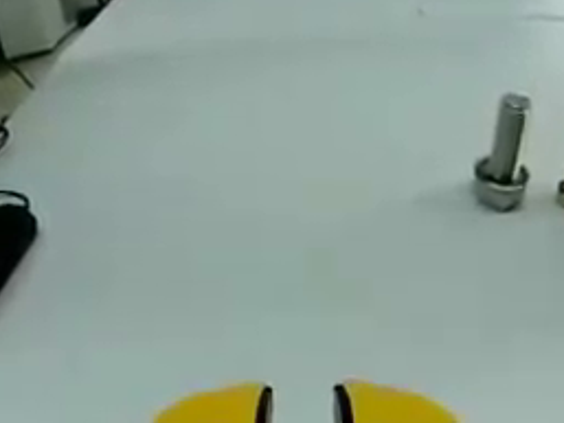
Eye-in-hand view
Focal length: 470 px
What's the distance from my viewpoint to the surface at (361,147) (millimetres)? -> Close to 322 mm.
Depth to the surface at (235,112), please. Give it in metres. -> It's roughly 0.377 m from the lens.
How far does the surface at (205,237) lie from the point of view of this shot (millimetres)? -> Maybe 266 mm.
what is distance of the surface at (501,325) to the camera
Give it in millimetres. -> 199 mm, roughly.
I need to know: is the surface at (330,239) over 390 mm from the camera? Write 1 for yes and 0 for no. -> 0
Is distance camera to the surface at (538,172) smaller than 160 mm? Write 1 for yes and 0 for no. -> 0
